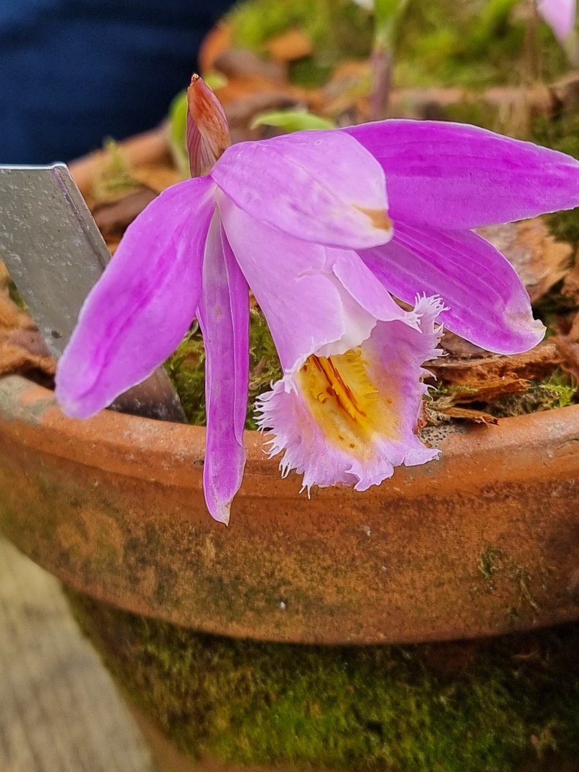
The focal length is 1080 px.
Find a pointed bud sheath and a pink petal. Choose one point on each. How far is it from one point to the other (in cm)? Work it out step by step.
Pointed bud sheath: at (204, 127), depth ~ 17.7 cm
Pink petal: at (223, 371), depth ~ 17.7 cm
Offset in the image plane ~ 4.0 cm
Depth offset = 17.7 - 17.7 = 0.0 cm
Distance = sqrt(offset in the image plane**2 + depth offset**2) = sqrt(4.0**2 + 0.0**2) = 4.0 cm
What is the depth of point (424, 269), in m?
0.18
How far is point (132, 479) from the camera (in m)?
0.20
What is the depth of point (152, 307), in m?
0.16
